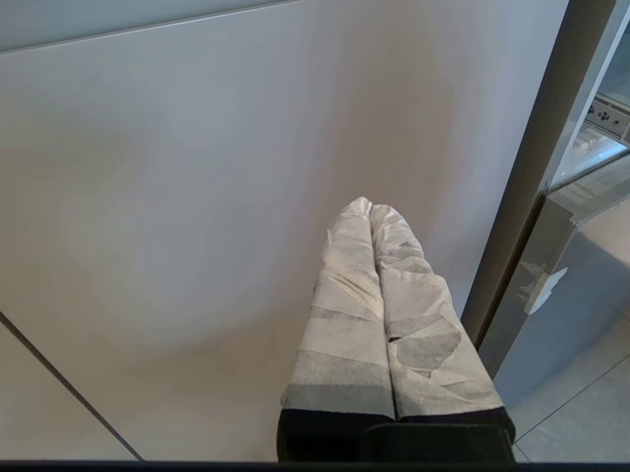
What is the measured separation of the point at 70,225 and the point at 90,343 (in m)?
0.126

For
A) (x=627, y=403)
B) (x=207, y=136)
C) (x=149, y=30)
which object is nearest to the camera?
(x=149, y=30)

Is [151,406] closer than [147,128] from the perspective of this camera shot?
No

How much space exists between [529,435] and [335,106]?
3.788 feet

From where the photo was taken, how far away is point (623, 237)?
0.667 metres

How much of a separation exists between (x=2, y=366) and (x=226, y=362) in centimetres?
21.0

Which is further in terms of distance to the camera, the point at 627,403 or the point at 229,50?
the point at 627,403

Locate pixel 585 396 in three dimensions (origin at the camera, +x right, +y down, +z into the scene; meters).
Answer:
(0.776, 0.461, 1.181)

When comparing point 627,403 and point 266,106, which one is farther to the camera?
point 627,403

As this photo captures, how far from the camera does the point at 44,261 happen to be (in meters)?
0.298

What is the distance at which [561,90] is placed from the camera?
484mm

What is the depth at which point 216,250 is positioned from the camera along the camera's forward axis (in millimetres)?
370

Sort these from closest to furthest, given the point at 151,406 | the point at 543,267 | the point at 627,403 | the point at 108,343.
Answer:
the point at 108,343 < the point at 151,406 < the point at 543,267 < the point at 627,403

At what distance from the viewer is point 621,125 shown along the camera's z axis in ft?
1.688

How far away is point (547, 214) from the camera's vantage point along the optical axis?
0.572 metres

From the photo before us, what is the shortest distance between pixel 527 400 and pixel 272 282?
1.075 meters

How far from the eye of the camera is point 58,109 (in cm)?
24.4

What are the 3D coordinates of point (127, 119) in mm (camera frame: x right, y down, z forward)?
(-114, -71, 266)

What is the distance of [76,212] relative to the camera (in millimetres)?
288

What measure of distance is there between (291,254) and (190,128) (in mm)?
170

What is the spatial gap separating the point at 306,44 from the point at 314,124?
0.062 m

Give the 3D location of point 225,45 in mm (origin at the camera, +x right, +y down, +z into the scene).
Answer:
(-55, -118, 266)

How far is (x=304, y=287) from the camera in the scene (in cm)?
46.8
